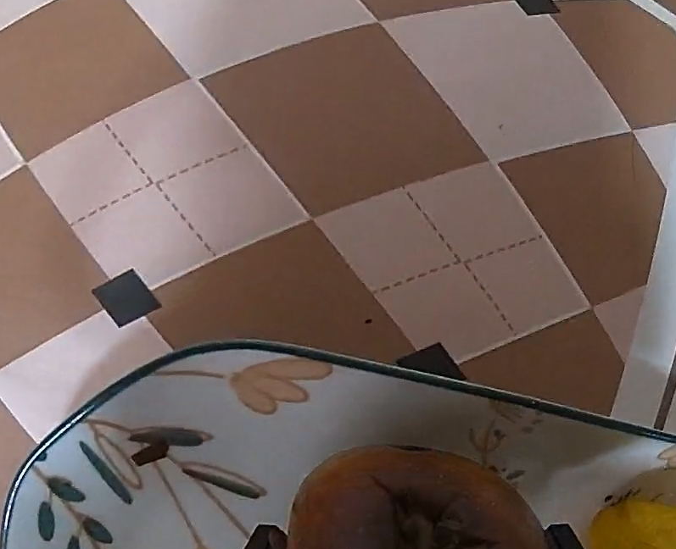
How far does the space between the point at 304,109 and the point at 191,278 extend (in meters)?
0.052

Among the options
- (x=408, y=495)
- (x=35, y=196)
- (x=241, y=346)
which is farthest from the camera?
(x=35, y=196)

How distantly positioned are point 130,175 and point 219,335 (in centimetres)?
4.9

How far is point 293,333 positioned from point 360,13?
91 mm

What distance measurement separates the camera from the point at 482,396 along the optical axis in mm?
107

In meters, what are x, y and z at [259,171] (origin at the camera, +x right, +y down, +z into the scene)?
(-0.020, -0.027, 0.131)

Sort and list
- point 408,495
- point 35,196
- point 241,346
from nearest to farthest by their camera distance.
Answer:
point 408,495
point 241,346
point 35,196

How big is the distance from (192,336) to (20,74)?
0.317 ft

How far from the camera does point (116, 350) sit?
0.417 feet

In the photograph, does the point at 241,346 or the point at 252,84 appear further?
the point at 252,84

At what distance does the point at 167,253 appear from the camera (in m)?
0.129

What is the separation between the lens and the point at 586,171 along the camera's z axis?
0.140 metres

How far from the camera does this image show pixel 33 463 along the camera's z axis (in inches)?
3.80

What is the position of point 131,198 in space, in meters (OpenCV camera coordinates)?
(-0.054, -0.022, 0.128)

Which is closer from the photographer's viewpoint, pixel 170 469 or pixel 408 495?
pixel 408 495

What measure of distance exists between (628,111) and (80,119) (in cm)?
16.0

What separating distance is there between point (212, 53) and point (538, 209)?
0.099 metres

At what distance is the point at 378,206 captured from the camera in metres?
0.134

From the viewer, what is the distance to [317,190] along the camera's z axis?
0.436 ft

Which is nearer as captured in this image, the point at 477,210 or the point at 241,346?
the point at 241,346

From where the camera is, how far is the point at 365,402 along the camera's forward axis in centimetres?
11.0

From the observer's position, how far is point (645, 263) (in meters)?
0.142

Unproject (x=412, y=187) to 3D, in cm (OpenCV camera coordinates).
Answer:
(1.9, -2.3, 13.5)
